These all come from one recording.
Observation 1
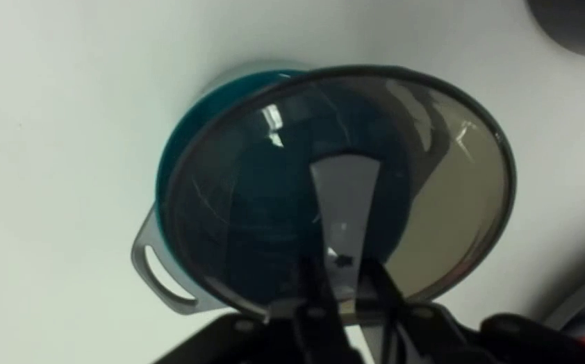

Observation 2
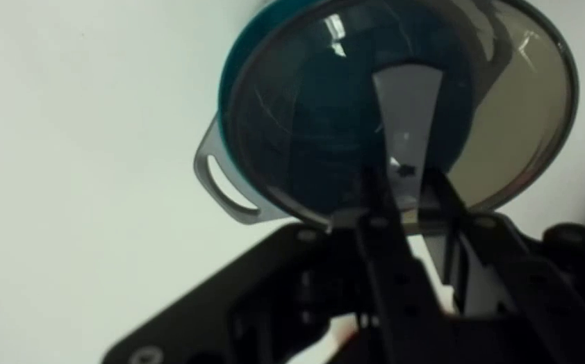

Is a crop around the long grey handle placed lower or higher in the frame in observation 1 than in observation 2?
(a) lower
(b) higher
a

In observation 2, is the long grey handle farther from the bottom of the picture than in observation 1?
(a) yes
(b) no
a

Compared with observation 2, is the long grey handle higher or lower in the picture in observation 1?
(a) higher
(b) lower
b

